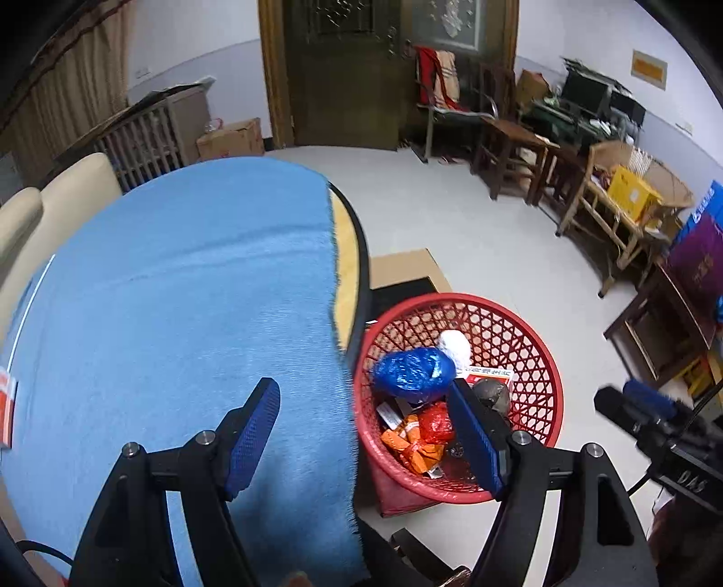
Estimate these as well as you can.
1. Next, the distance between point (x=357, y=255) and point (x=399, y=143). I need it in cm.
It comes to 243.0 centimetres.
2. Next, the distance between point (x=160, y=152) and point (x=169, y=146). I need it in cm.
It comes to 7.7 centimetres.
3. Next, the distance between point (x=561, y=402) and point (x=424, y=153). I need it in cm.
It comes to 224.1 centimetres.
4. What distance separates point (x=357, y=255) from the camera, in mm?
Maybe 304 millimetres.
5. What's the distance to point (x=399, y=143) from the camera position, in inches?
About 86.5 inches.
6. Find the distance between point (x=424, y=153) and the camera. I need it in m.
Estimated at 1.974 metres.
